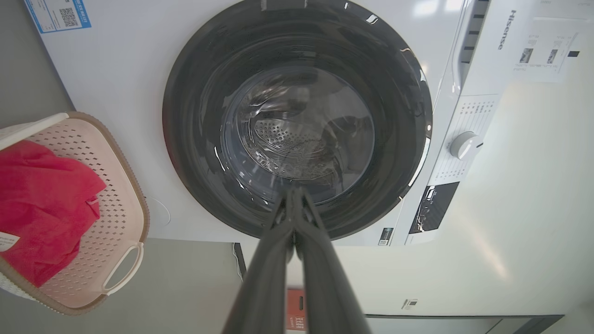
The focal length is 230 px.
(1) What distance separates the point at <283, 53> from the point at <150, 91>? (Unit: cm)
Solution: 25.8 cm.
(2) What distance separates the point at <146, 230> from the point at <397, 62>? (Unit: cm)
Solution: 58.1 cm.
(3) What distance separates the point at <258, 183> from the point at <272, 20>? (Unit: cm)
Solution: 32.8 cm.
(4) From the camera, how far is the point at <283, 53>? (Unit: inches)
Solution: 14.0 in.
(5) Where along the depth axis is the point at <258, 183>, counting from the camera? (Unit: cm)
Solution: 51.9 cm.
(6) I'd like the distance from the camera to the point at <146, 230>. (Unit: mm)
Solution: 479 mm.
